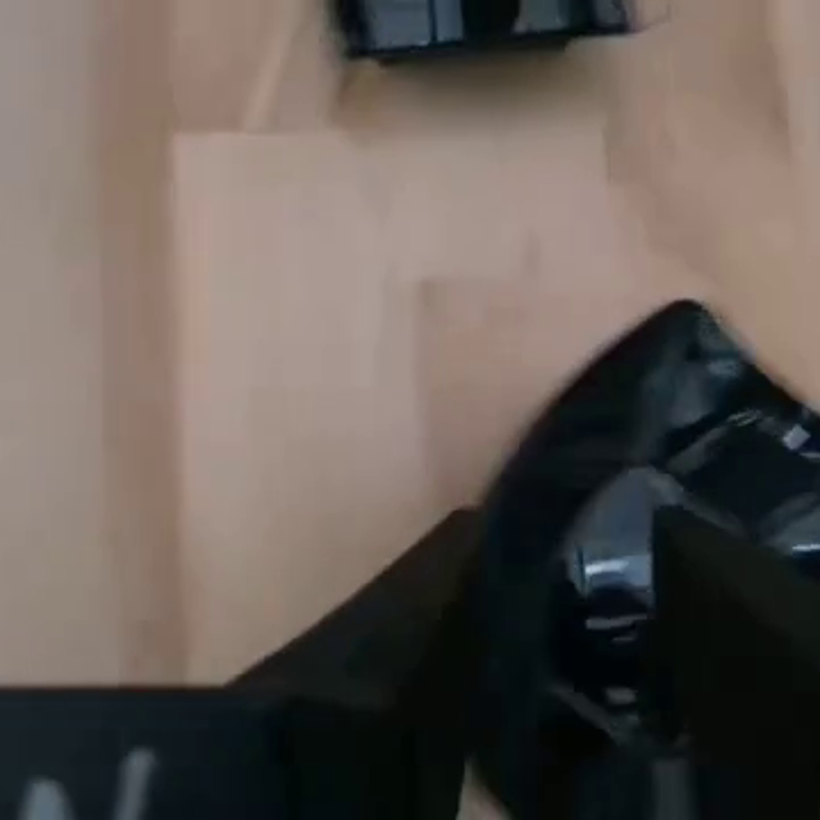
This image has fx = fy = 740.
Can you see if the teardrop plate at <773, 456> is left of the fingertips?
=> No
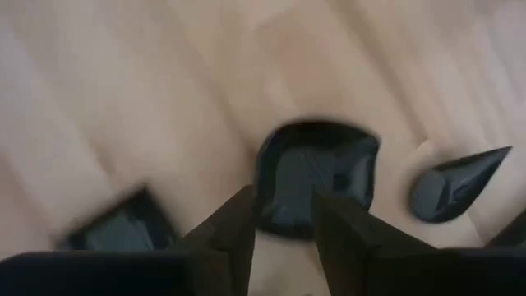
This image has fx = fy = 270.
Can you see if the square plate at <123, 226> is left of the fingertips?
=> Yes
